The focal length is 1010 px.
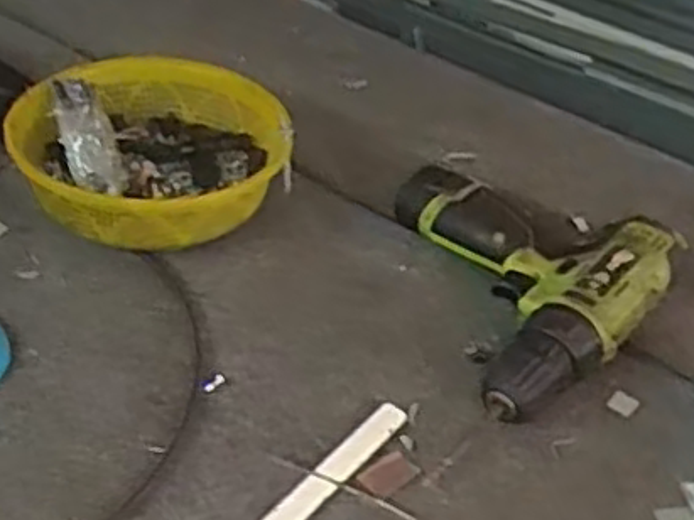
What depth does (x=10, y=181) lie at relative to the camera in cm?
71.4

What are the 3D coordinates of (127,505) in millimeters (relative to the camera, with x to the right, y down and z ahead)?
(-114, 128, 515)

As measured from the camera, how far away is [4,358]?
0.581m

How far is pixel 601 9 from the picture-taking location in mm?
1682

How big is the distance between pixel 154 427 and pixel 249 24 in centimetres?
63.6

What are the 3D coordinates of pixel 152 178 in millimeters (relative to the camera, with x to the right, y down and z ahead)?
(-137, -58, 709)

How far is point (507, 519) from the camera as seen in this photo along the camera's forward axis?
21.48 inches

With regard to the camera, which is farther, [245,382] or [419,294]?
[419,294]

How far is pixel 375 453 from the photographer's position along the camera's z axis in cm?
56.6

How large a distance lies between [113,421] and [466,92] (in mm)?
490

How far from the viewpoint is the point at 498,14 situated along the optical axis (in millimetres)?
1720

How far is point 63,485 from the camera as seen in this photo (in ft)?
1.705

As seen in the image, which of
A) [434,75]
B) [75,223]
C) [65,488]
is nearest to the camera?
[65,488]

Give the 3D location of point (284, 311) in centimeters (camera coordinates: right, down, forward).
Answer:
(-4.0, 3.3, 65.0)

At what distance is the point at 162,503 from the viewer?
1.711 ft

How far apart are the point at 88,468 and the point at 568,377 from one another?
0.284m

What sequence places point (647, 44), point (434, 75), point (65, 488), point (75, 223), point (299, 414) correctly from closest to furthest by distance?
point (65, 488), point (299, 414), point (75, 223), point (434, 75), point (647, 44)

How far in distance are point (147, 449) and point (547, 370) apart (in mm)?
235

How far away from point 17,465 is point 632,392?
1.205 ft

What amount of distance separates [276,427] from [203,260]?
0.523 ft

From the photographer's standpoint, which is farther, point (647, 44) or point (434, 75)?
point (647, 44)

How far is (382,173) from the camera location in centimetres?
87.3

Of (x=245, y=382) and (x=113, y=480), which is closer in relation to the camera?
(x=113, y=480)
